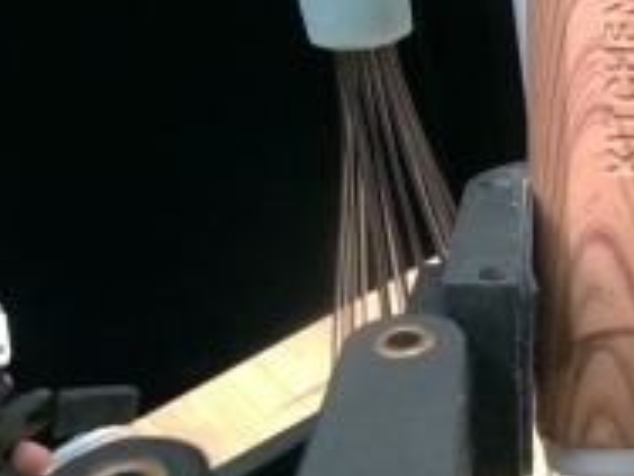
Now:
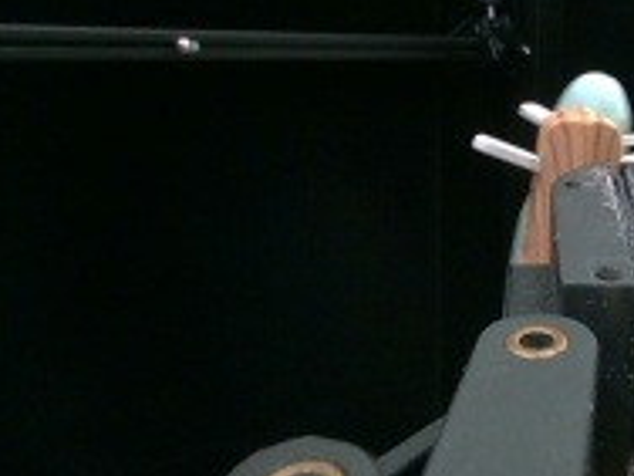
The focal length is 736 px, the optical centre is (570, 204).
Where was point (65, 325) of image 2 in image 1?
[73, 149]
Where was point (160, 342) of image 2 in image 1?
[168, 160]
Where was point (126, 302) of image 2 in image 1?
[126, 123]
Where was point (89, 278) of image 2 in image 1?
[84, 102]
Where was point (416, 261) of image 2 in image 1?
[405, 65]
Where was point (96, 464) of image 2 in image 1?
[137, 277]
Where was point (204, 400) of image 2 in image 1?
[224, 213]
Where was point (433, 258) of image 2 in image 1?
[422, 61]
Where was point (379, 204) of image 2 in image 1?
hidden
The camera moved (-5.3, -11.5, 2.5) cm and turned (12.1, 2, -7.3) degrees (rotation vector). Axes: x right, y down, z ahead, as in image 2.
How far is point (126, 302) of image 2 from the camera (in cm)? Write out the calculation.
Match in image 1: (126, 123)
Lens distortion: small
Without the rotation = (126, 123) rotated by (-12.1, -2, 7.3) degrees = (99, 220)
Disparity in y = 220 - 302 = -82 px
Pixels from centre = 220 - 204 = 16 px
Depth = (focal length * move down - pixels from centre * move ahead) / disparity = (736 * (-11.5) - 16 * 2.5) / (-82) = (-8464 - 40) / (-82) = -8504 / (-82) = 103.7 cm
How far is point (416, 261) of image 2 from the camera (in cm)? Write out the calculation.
Match in image 1: (405, 65)
Lens distortion: small
Without the rotation = (405, 65) rotated by (-12.1, -2, 7.3) degrees = (390, 200)
Disparity in y = 200 - 261 = -61 px
Pixels from centre = 200 - 204 = -4 px
Depth = (focal length * move down - pixels from centre * move ahead) / disparity = (736 * (-11.5) - (-4) * 2.5) / (-61) = (-8464 - (-10)) / (-61) = -8454 / (-61) = 138.6 cm
